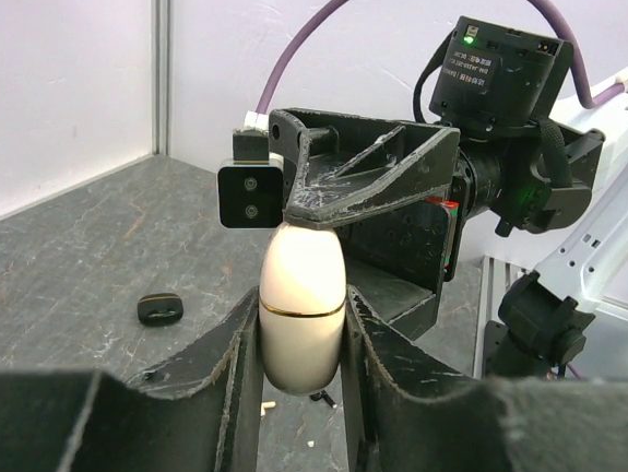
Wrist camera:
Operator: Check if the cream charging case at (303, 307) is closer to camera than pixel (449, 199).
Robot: Yes.
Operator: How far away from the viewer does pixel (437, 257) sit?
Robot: About 186 millimeters.
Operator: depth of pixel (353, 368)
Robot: About 102 millimeters.
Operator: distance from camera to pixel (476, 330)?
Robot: About 623 millimeters.
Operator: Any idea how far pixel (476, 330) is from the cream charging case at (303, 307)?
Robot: About 576 millimeters.
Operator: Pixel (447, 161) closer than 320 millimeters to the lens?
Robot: Yes.
